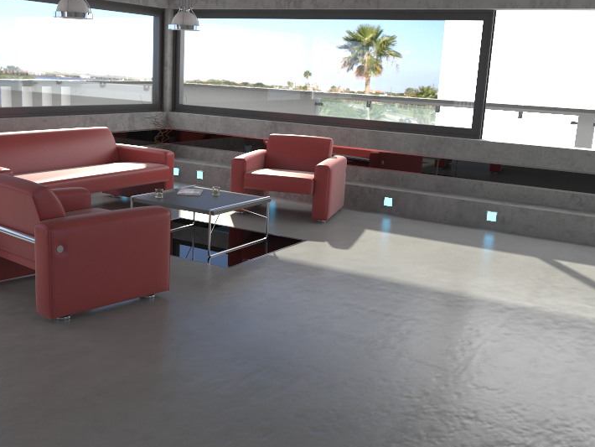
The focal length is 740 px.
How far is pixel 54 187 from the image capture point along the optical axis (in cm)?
719

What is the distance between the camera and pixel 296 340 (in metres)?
4.75

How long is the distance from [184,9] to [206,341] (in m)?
5.28

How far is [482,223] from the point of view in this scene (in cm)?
871

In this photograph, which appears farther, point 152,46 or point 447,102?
point 152,46

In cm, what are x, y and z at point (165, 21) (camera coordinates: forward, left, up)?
(1094, 195, 298)

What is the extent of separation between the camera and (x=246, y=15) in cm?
1041

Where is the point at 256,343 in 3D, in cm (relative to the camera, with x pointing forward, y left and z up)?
(467, 26, -76)

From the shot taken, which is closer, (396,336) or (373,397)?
(373,397)

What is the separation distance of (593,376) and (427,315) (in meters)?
1.26

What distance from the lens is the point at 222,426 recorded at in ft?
11.7

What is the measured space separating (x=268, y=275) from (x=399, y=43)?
4.49m

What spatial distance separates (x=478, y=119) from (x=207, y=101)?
159 inches

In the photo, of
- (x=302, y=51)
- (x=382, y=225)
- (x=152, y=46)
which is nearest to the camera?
(x=382, y=225)

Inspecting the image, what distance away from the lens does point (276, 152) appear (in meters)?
9.20

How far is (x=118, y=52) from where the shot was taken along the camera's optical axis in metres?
10.3

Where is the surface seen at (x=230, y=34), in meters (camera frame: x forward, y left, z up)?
(10.65, 0.96, 2.69)

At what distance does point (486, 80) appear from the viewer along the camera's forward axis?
895cm

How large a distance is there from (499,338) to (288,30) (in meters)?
6.33

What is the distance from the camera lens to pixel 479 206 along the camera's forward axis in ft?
28.5

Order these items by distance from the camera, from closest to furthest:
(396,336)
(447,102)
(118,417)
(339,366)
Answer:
1. (118,417)
2. (339,366)
3. (396,336)
4. (447,102)

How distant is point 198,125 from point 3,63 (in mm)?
3076

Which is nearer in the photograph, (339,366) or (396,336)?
(339,366)
